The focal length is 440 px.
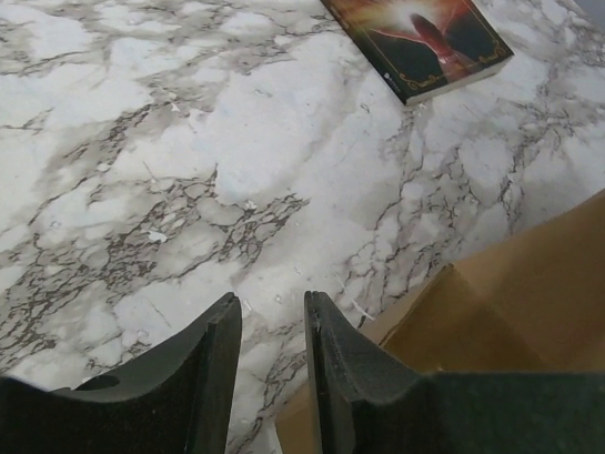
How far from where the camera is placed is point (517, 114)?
0.402 m

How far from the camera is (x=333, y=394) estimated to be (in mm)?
63

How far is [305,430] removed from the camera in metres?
0.176

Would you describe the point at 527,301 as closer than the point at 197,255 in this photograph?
Yes

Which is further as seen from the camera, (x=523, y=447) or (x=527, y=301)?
(x=527, y=301)

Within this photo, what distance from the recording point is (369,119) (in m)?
0.321

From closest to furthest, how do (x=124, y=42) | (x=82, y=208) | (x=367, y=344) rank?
(x=367, y=344) < (x=82, y=208) < (x=124, y=42)

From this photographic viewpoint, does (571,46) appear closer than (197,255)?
No

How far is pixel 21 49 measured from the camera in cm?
23.9

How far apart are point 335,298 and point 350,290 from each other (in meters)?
0.011

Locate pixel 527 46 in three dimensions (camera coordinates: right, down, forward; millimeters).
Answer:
(241, -193, 476)

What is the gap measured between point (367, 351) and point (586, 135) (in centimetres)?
44.8

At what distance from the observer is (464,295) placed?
15.0cm

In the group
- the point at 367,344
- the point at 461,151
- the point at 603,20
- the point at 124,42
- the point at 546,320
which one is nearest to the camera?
the point at 367,344

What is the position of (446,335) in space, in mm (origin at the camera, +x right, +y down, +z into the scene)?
(50, 38, 150)

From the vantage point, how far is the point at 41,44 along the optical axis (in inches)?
9.66

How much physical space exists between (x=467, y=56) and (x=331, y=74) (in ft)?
0.468

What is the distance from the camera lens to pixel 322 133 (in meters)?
0.295

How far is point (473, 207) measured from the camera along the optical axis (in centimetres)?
31.8

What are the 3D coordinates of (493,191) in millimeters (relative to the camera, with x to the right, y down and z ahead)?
(146, -27, 336)

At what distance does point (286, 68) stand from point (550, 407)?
309 millimetres

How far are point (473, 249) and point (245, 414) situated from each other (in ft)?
0.623

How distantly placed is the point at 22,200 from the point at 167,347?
0.503 ft
